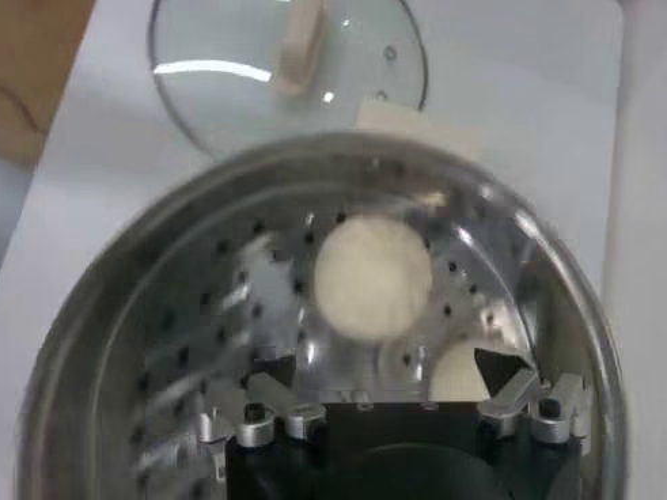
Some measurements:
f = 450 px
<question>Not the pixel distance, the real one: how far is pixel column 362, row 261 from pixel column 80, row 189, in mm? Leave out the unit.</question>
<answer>301</answer>
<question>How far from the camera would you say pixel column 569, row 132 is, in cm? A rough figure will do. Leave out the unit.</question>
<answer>52</answer>
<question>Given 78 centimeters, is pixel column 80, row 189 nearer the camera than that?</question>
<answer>yep</answer>
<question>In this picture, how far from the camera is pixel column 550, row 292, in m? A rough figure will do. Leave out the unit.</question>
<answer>0.27</answer>
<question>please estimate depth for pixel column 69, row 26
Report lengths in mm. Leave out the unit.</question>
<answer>1208</answer>
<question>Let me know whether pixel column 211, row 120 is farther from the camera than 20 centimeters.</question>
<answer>yep</answer>
